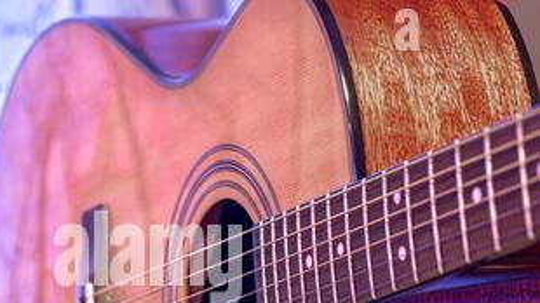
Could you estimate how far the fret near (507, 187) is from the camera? 74.9 cm
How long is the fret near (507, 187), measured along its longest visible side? 4.8 cm
